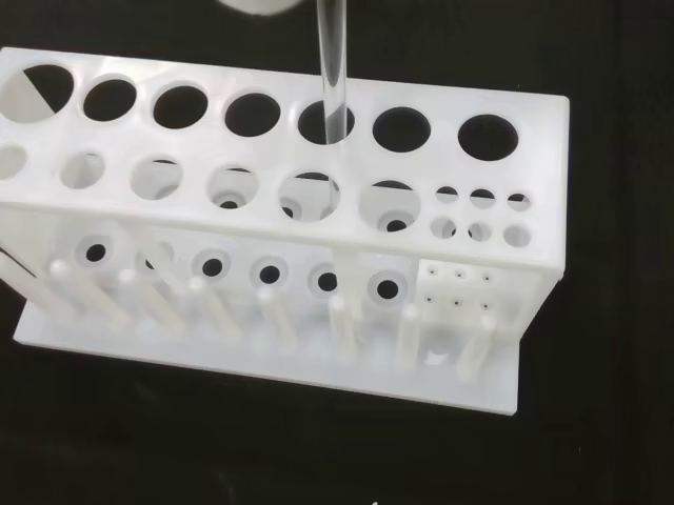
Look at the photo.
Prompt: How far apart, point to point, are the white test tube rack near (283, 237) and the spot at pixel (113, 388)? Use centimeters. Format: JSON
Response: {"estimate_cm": 12.7}

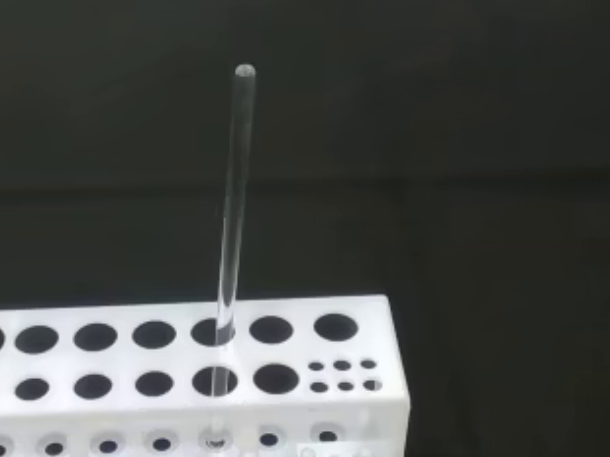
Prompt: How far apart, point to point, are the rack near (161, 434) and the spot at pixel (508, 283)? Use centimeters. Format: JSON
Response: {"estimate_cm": 27.7}

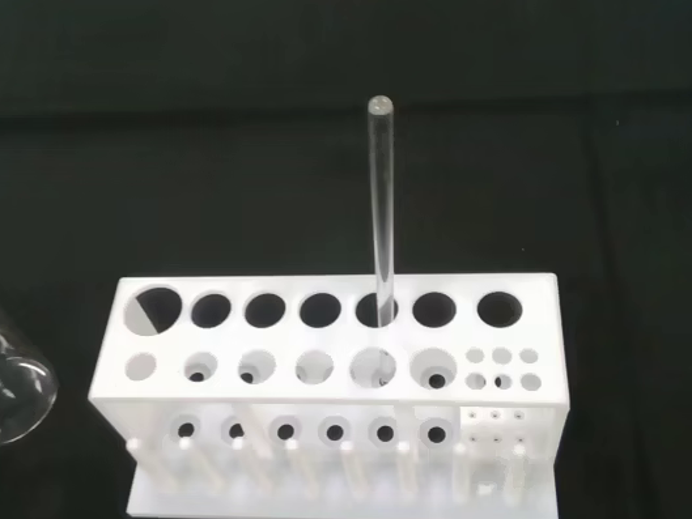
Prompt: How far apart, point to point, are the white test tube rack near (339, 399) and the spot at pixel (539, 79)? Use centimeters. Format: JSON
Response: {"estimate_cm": 33.2}

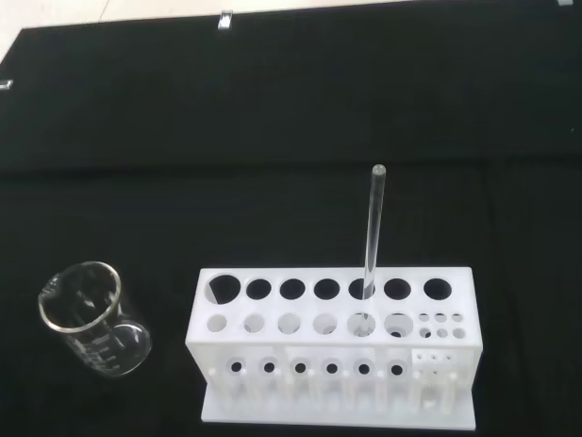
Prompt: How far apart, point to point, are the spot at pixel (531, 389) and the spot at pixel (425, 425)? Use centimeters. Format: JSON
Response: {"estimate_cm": 9.6}

